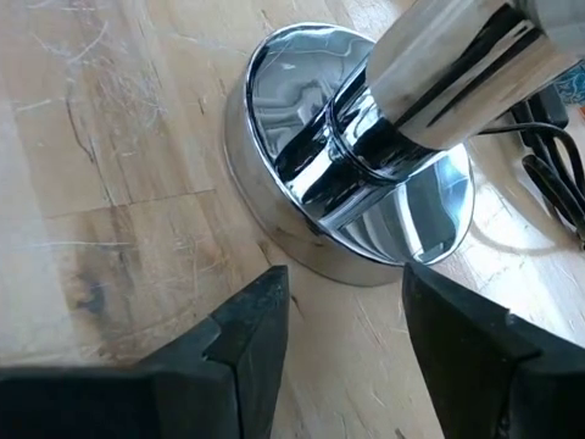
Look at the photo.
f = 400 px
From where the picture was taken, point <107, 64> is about 12.3 centimetres away.
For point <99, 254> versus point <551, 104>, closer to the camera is point <99, 254>.
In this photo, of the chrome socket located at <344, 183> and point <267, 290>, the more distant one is the chrome socket located at <344, 183>.
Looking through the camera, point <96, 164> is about 10.8 centimetres away.
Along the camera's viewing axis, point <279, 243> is 11.9 centimetres out.
